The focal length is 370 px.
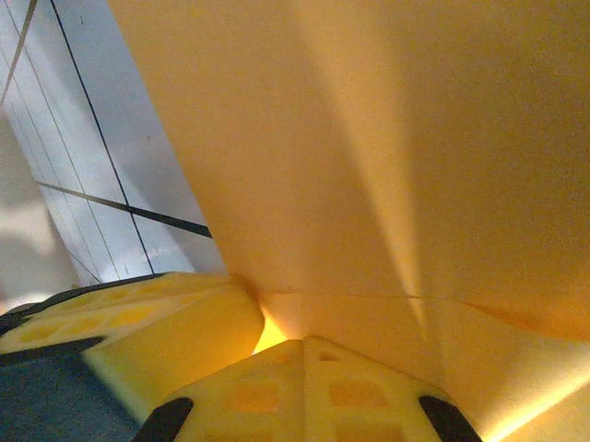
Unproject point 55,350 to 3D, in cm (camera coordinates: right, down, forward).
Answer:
(-5.1, 2.7, 7.7)

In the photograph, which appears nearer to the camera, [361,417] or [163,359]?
[361,417]

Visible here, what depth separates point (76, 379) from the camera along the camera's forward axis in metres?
0.074

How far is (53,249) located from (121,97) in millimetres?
542

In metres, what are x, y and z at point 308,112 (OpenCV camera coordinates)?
(0.002, -0.019, 0.062)

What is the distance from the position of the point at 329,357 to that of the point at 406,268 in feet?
0.103

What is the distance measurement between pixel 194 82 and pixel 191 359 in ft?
0.210

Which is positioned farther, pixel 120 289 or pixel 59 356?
pixel 120 289

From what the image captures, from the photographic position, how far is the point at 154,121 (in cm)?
11.5

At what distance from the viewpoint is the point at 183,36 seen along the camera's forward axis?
0.080 m

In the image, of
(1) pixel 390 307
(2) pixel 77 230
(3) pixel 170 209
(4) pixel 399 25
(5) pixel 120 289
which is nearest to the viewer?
(4) pixel 399 25

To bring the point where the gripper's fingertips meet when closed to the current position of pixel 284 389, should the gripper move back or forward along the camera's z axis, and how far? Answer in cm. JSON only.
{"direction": "back", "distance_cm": 2.6}

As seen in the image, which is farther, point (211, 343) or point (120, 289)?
point (120, 289)

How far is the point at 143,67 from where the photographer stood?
0.100m

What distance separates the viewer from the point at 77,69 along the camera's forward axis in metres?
0.156

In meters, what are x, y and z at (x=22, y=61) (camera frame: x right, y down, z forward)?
(-0.183, -0.110, 0.243)

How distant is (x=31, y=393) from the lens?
0.075 metres

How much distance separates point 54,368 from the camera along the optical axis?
0.074m

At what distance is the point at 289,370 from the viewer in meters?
0.073

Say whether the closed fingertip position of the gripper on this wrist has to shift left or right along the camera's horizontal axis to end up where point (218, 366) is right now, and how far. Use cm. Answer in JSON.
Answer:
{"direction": "left", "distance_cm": 2.1}

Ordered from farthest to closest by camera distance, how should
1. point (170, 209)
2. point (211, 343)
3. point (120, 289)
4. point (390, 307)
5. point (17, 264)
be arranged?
point (17, 264) → point (170, 209) → point (120, 289) → point (211, 343) → point (390, 307)

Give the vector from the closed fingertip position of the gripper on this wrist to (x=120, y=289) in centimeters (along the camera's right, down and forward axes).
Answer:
(-5.6, -1.4, 2.0)

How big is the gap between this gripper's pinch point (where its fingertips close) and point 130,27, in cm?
10.0

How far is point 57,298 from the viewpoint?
4.57 inches

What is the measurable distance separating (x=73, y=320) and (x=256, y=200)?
5.8 cm

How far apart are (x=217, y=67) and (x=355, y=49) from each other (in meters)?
0.036

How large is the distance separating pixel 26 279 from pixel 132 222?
498mm
